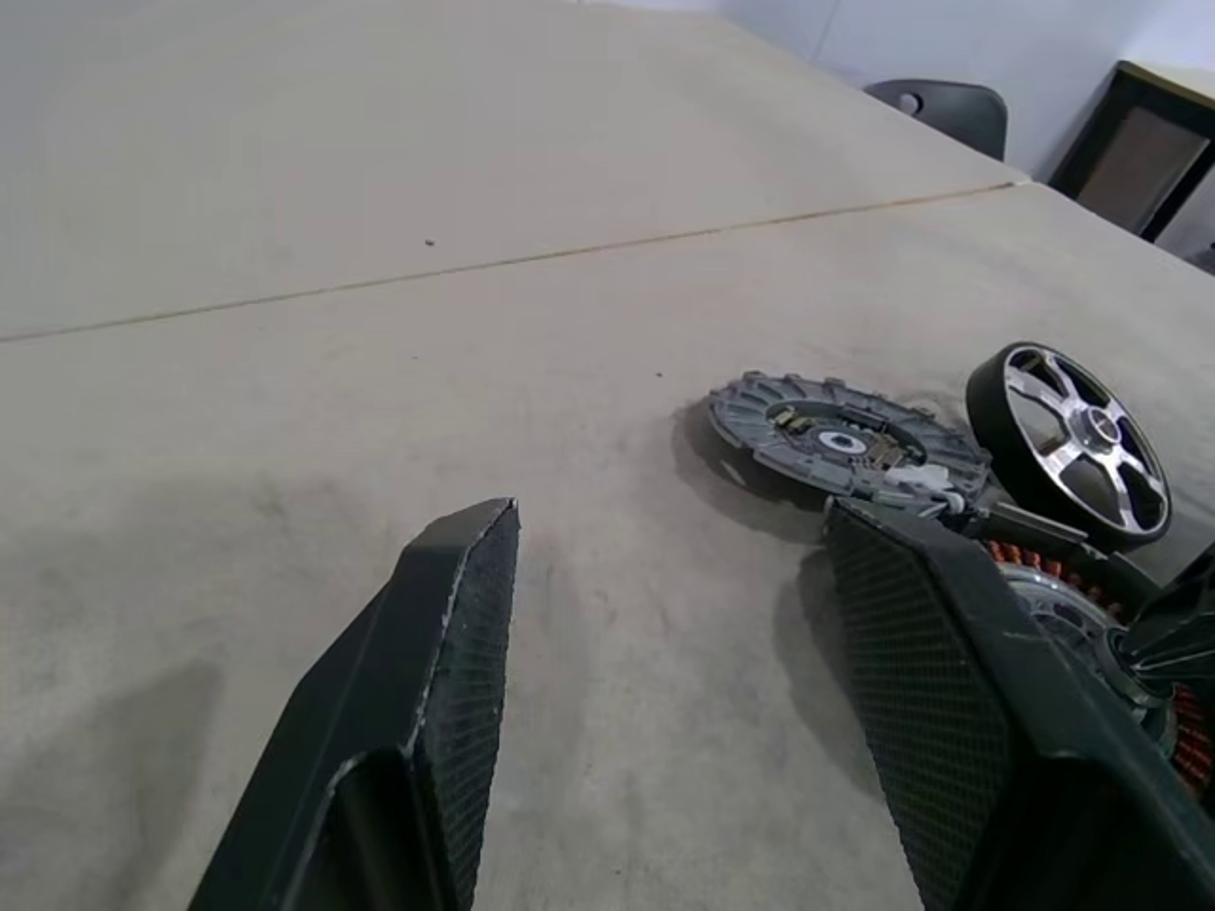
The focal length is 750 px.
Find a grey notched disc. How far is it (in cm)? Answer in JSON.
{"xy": [845, 441], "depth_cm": 23.3}
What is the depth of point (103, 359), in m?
0.202
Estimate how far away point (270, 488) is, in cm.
18.3
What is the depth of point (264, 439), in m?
0.194
